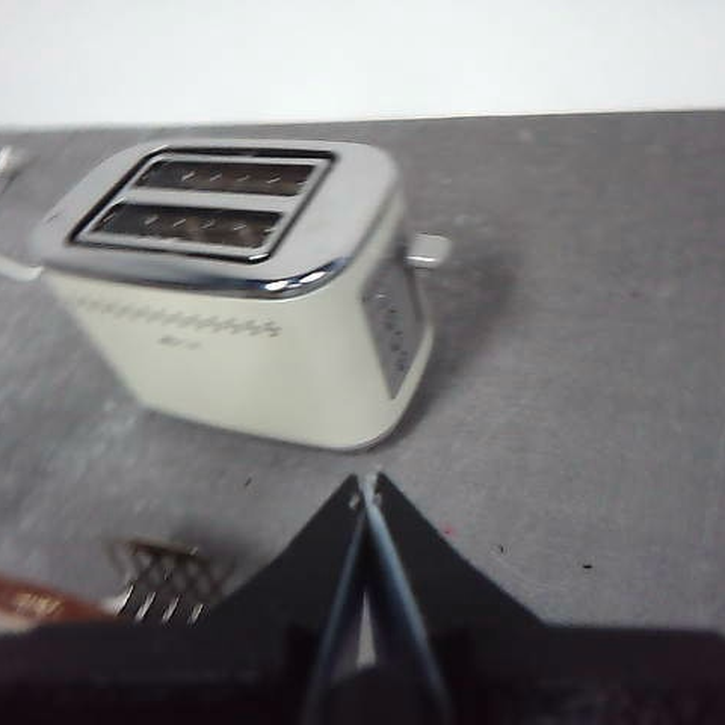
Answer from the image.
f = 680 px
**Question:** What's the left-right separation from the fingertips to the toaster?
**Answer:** 0.074 m left

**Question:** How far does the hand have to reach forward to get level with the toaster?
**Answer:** 0.274 m

